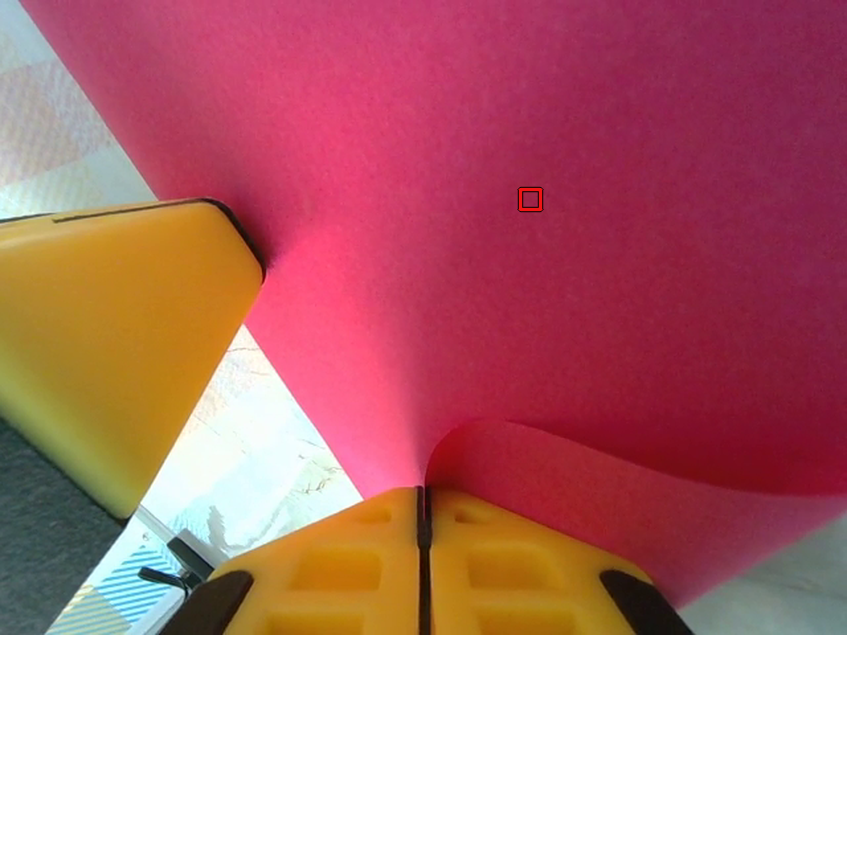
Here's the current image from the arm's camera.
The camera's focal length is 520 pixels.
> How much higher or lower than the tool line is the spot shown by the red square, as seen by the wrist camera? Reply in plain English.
Seen from the wrist camera, the spot shown by the red square sits off the gripper axis vertically, at 6.1 cm up.
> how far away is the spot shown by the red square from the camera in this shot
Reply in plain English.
The distance from the camera to the spot shown by the red square comes out to 4.9 cm.
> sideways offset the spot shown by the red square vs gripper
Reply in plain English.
With respect to the gripper tips, the lateral displacement of the spot shown by the red square is 0.9 cm right.
